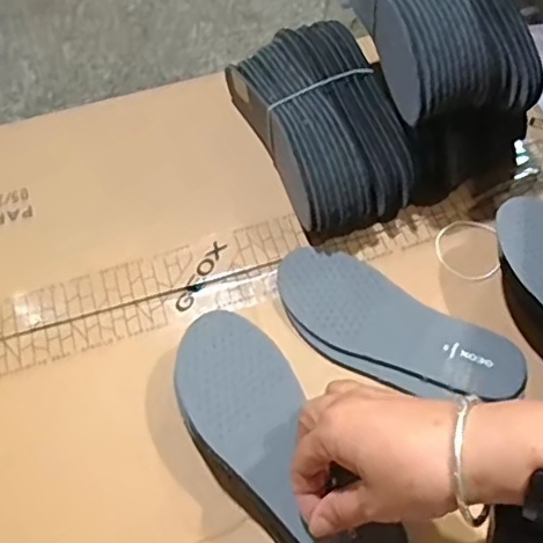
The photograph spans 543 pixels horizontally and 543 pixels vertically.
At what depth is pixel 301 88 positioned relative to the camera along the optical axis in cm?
54.3

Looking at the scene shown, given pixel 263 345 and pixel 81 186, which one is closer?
pixel 263 345

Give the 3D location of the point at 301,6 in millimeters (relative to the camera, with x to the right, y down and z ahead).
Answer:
(58, -512, 1264)

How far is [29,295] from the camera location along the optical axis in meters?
0.54

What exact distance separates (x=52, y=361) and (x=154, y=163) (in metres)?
0.21

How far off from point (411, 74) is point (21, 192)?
0.35 m

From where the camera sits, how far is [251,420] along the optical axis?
435mm

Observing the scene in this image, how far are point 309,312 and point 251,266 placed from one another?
2.60 inches

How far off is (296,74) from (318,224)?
0.458 feet

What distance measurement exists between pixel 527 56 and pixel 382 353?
24.7cm

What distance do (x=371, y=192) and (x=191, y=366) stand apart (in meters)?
0.19

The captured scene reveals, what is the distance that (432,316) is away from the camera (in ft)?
1.60

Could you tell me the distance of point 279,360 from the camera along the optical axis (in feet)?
1.49

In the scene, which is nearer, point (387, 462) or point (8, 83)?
point (387, 462)

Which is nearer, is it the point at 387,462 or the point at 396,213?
the point at 387,462

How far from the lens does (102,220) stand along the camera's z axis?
23.31 inches

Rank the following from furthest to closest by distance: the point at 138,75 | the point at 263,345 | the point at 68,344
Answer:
the point at 138,75 > the point at 68,344 > the point at 263,345

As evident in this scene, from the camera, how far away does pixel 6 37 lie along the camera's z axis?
1.31 m

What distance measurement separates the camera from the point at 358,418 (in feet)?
1.10

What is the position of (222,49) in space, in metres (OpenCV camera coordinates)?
(-0.090, -0.413, 1.230)

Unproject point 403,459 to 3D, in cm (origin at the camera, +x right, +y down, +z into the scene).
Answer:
(6.2, 8.8, 31.5)

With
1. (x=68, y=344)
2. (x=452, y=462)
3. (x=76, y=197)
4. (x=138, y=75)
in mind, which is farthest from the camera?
(x=138, y=75)

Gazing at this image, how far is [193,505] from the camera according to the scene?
45.0 centimetres
